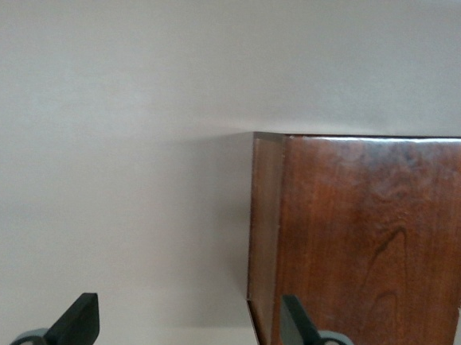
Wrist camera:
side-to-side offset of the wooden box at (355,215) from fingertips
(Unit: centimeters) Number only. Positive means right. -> 19.4
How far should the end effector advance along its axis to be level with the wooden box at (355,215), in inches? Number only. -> 8.8
